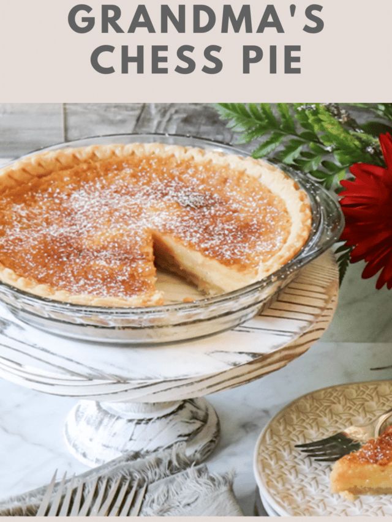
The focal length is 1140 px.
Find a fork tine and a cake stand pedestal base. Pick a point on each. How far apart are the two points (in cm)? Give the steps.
Fork tine: at (320, 442), depth: about 83.9 cm
Cake stand pedestal base: at (139, 429), depth: about 88.8 cm
Gap across the image: about 13.6 cm
Depth gap = 88.8 - 83.9 = 4.9 cm
Total distance = sqrt(gap across the image^2 + depth gap^2) = sqrt(13.6^2 + 4.9^2) = 14.5 cm
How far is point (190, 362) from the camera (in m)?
0.779
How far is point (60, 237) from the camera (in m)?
0.899
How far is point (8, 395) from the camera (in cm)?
94.6
